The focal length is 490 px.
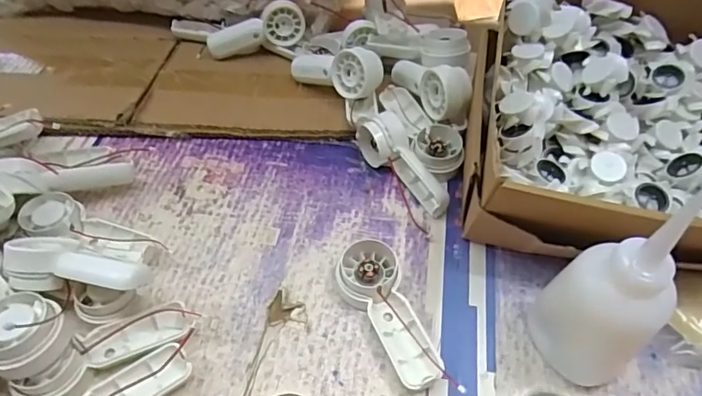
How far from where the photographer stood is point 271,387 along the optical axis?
1.076 ft

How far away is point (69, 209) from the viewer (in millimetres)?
397

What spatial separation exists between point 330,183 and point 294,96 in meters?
0.13

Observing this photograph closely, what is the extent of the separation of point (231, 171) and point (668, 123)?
0.36m

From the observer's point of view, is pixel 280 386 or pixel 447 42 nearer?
pixel 280 386

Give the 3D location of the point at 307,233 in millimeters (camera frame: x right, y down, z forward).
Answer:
(-36, 30, 408)

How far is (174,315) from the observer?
355mm

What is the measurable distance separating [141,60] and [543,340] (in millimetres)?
505

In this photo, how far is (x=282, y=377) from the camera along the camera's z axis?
0.33 metres

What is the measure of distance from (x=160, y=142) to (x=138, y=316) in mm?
200

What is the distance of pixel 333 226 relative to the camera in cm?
41.1

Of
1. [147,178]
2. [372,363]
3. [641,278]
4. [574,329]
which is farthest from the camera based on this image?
[147,178]

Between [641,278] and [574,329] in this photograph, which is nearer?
[641,278]

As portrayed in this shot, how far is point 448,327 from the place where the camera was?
1.164 feet

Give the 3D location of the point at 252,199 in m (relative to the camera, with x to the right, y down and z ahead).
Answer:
(-0.088, 0.001, 0.438)

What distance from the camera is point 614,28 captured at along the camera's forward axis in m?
0.40

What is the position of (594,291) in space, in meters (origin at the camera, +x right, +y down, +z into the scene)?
(0.137, 0.052, 0.279)

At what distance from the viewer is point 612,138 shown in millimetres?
358

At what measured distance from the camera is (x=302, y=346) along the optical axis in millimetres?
347

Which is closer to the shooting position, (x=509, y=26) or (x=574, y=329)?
(x=574, y=329)

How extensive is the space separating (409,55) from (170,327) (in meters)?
0.34

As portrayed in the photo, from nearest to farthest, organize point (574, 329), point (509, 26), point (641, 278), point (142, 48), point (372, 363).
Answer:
point (641, 278)
point (574, 329)
point (372, 363)
point (509, 26)
point (142, 48)

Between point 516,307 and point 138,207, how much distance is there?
0.32 m
